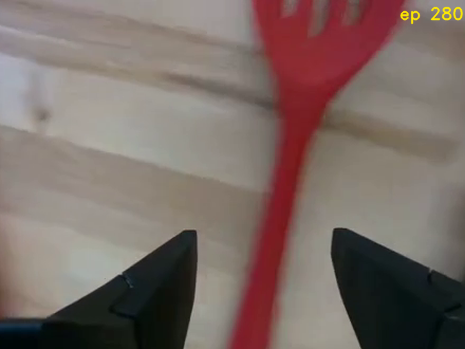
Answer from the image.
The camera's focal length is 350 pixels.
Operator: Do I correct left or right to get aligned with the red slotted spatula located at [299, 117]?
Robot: right
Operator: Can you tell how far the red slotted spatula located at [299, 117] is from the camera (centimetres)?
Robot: 14.2 cm
